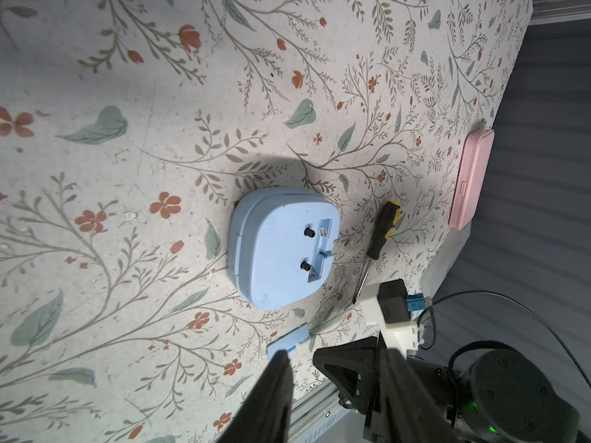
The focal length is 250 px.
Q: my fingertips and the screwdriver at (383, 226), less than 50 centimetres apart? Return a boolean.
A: true
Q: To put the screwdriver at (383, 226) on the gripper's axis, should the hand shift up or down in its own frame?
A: down
